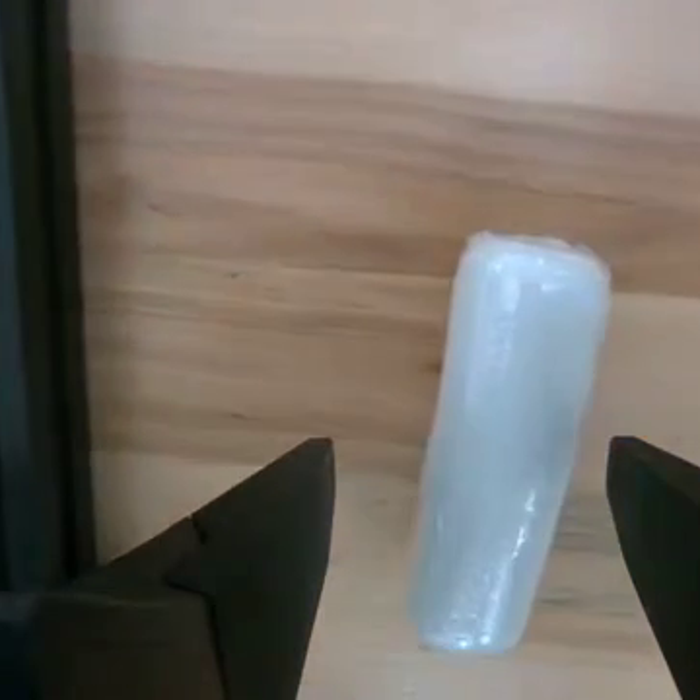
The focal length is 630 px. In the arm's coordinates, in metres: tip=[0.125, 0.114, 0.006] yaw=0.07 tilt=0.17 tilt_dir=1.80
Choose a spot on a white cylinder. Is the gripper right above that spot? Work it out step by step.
White cylinder: pixel (481, 438)
Spot straight below the gripper: (481, 465)
Error right in the picture ≈ -0.001 m
Error up in the picture ≈ 0.006 m
Picture right, in the arm's axes = (cos(yaw), sin(yaw)) = (cos(0.07), sin(0.07)) = (0.998, 0.070)
Picture up, in the arm's axes = (-sin(yaw), cos(yaw)) = (-0.070, 0.998)
Move = error right × picture right + error up × picture up = -0.001 × (0.998, 0.070) + 0.006 × (-0.070, 0.998) = (-0.001, 0.006) m
Target = tip + move = (0.125, 0.114) + (-0.001, 0.006) = (0.124, 0.120) m
Length of the move = √((-0.001)² + 0.006²) = 0.006 m
Lined up (within 0.02 m)? 0.006 < 0.02, so yes
